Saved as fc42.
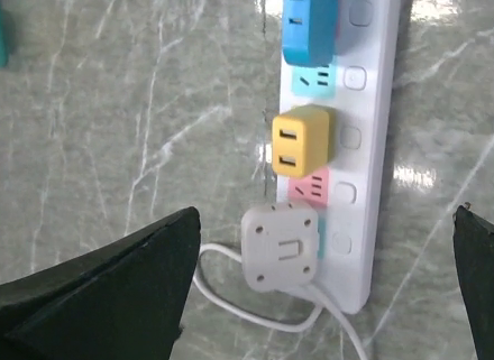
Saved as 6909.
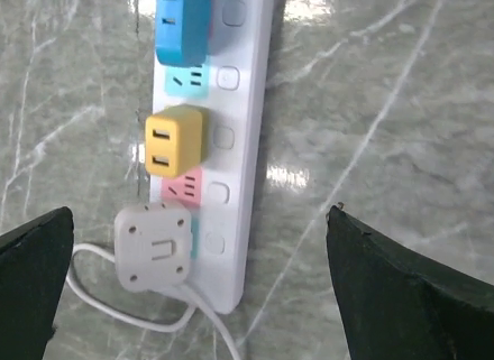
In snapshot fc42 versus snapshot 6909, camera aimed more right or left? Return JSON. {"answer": "left"}
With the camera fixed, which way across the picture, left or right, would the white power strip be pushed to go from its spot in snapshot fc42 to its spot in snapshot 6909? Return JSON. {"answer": "left"}
